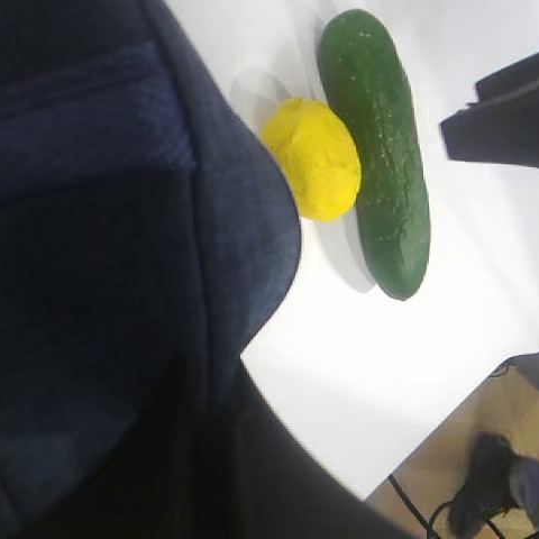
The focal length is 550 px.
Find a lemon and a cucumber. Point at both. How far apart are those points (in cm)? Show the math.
Lemon: at (312, 158), depth: about 27.3 cm
Cucumber: at (381, 147), depth: about 28.7 cm
Difference across the image: about 3.9 cm
Depth difference = 28.7 - 27.3 = 1.4 cm
Straight-line distance = sqrt(difference across the image^2 + depth difference^2) = sqrt(3.9^2 + 1.4^2) = 4.1 cm
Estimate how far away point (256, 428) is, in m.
0.09
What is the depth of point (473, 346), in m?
0.40
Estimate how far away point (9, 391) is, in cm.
11.0
